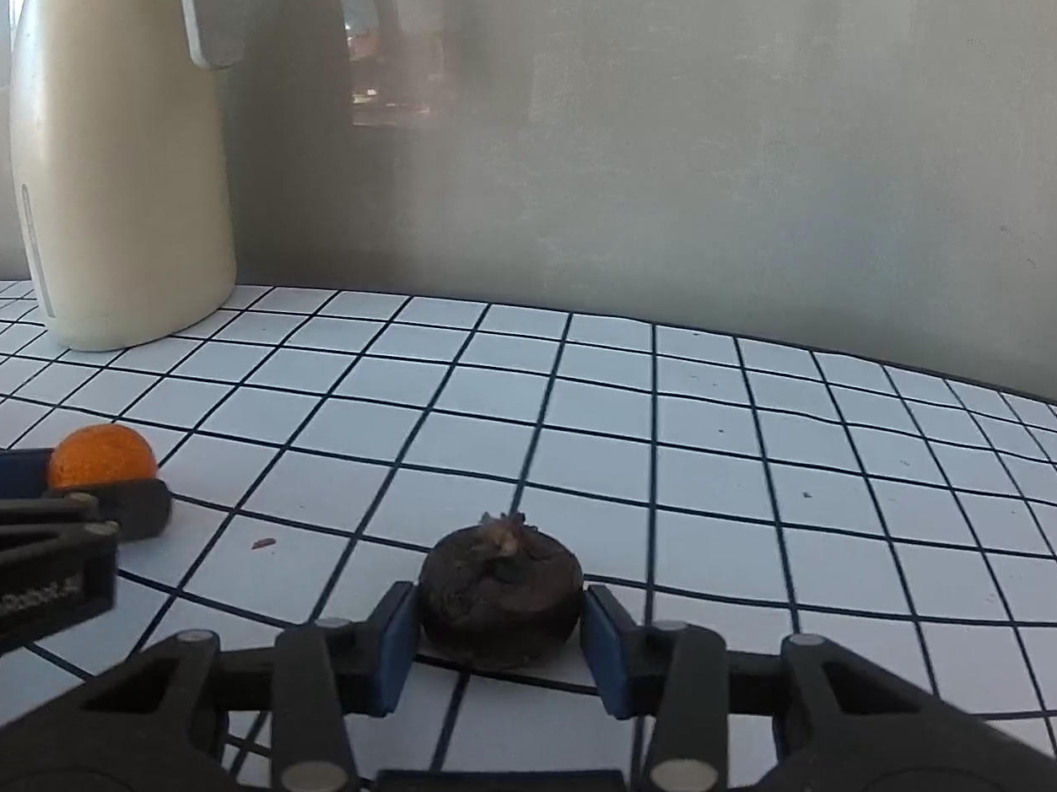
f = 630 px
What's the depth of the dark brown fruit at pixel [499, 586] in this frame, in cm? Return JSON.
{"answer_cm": 13.6}

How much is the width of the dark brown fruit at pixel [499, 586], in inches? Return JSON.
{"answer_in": 1.4}

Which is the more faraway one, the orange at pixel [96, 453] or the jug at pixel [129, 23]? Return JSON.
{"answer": "jug"}

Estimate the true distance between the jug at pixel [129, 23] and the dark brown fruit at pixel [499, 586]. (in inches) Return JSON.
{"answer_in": 12.5}

